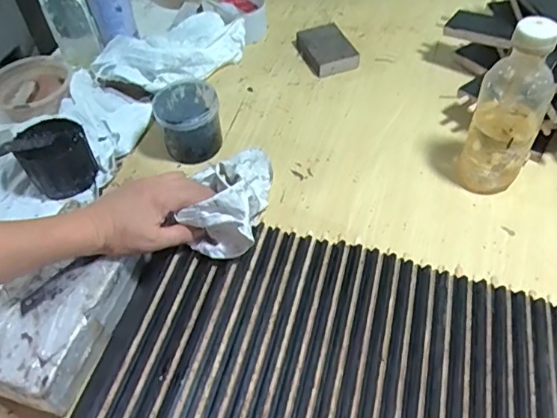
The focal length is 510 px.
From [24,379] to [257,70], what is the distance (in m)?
0.560

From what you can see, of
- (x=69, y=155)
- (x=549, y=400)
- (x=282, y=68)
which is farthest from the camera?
(x=282, y=68)

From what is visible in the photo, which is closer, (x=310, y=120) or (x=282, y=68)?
(x=310, y=120)

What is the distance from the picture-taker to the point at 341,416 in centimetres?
42.4

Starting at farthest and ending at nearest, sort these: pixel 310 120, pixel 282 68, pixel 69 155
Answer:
1. pixel 282 68
2. pixel 310 120
3. pixel 69 155

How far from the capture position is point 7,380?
17.30 inches

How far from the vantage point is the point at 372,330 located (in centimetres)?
47.1

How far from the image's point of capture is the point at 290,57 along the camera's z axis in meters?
0.833

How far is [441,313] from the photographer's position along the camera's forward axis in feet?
1.570

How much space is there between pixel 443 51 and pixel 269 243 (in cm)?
49.5

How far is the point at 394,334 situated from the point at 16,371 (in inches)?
13.28

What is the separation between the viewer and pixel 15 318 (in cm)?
47.1

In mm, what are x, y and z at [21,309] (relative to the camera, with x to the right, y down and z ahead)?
(-242, 94, 476)

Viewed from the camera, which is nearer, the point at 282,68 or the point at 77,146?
the point at 77,146

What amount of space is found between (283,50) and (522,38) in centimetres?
42.6

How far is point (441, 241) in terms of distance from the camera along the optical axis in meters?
0.589

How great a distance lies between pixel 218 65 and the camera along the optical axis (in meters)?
0.808

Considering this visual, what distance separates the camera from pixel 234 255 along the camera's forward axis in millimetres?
515

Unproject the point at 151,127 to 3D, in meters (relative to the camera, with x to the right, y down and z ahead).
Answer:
(-0.184, -0.118, 0.733)

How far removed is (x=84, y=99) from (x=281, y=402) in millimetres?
580

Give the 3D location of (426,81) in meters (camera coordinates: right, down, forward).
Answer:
(0.229, -0.198, 0.783)

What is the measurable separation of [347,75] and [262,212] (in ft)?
0.994

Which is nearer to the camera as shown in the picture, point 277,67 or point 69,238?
point 69,238
